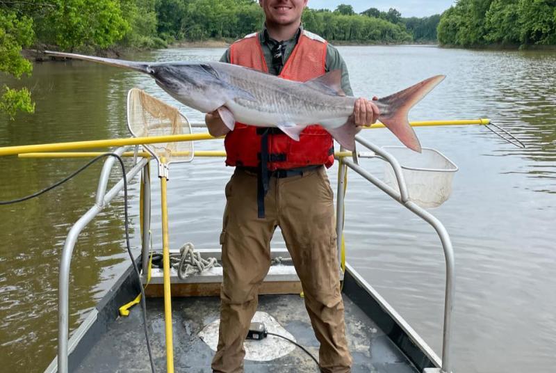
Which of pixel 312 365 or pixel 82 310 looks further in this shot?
pixel 82 310

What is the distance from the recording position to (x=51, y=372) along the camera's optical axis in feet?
10.0

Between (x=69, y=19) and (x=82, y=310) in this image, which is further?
(x=69, y=19)

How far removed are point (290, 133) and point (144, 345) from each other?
197cm

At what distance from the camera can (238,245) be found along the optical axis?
297 cm

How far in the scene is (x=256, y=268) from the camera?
9.87ft

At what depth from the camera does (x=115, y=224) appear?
8.80 meters

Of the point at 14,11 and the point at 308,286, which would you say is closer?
the point at 308,286

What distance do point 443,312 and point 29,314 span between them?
4769mm

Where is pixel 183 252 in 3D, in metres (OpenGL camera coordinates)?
(-0.76, -0.53, -4.39)

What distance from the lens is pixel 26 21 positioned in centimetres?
1531

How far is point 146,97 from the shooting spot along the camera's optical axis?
3.82 meters

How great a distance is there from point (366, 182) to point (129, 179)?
811cm

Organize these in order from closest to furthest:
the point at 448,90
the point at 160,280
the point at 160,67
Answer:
the point at 160,67 < the point at 160,280 < the point at 448,90

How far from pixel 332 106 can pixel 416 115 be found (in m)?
16.8

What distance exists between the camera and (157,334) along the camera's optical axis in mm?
3850

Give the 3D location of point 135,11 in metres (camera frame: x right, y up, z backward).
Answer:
(-17.44, 21.45, -66.62)

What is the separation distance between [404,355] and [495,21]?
8223cm

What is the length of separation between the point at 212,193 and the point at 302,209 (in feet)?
25.2

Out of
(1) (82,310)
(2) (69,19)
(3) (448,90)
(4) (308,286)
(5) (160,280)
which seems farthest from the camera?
(3) (448,90)

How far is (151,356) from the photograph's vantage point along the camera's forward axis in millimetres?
3166

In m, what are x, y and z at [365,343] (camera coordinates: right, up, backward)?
(0.61, -1.08, -3.74)

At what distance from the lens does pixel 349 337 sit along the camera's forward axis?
381 centimetres
